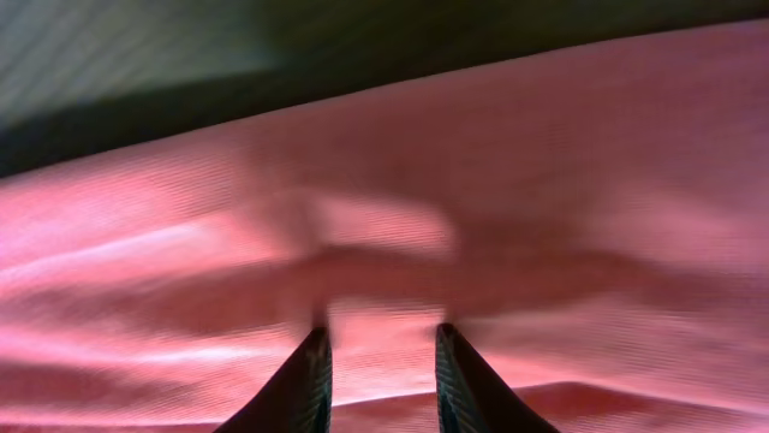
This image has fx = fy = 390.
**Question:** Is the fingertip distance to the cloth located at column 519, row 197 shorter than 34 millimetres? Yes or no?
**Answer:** no

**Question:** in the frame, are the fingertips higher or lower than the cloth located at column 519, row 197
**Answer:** lower

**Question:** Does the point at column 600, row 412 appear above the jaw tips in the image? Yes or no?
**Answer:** no

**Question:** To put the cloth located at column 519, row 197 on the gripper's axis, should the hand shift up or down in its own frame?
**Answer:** up

